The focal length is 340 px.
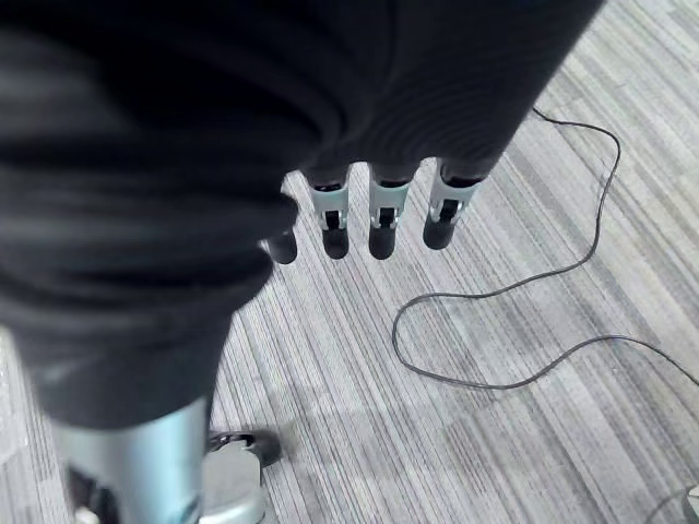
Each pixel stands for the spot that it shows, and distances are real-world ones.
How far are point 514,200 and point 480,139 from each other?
678 mm

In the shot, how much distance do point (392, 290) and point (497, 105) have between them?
0.587 m

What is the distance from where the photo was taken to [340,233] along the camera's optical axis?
0.722ft

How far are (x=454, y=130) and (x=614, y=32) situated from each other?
0.991 metres

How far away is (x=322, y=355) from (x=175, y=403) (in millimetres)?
567

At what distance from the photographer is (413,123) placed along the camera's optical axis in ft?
0.236

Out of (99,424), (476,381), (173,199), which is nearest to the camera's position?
(173,199)

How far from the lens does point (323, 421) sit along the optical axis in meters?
0.593

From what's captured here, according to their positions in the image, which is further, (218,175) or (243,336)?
(243,336)

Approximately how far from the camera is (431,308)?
632 millimetres

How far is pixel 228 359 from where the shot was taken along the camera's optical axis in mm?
643

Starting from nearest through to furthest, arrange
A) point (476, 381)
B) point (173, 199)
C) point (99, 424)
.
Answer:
point (173, 199)
point (99, 424)
point (476, 381)

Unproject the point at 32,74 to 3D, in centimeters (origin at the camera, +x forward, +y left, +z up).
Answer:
(5.1, 4.5, 3.1)

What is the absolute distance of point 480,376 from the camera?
59.0 centimetres

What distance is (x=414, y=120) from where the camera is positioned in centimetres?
7.1

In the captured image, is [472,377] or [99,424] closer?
[99,424]

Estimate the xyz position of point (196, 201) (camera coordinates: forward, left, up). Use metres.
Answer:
(0.049, 0.019, 0.011)

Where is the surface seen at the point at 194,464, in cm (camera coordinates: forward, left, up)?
(12.5, 5.0, -6.6)

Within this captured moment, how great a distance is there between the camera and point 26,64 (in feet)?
0.165

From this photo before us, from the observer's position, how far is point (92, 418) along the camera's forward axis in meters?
0.067

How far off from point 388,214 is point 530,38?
0.184 m

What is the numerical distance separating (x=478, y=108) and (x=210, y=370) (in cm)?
7.7

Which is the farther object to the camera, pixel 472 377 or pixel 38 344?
pixel 472 377
